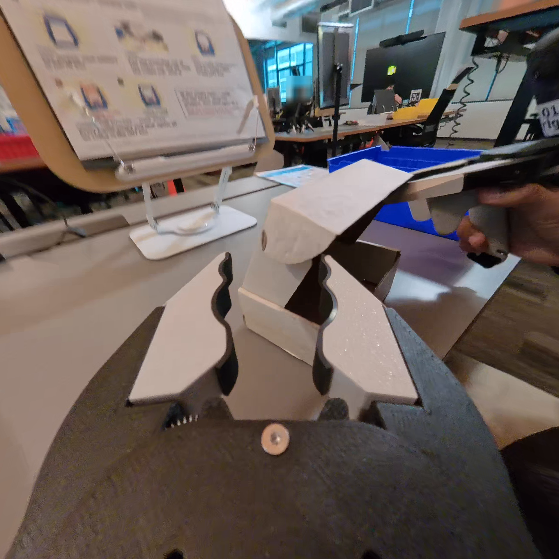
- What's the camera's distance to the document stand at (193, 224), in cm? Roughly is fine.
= 48
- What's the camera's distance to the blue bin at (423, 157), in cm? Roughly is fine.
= 53
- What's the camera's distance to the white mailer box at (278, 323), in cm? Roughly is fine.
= 21
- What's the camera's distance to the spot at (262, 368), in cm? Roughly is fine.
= 22
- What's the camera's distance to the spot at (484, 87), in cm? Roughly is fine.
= 486
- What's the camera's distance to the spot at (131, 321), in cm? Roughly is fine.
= 28
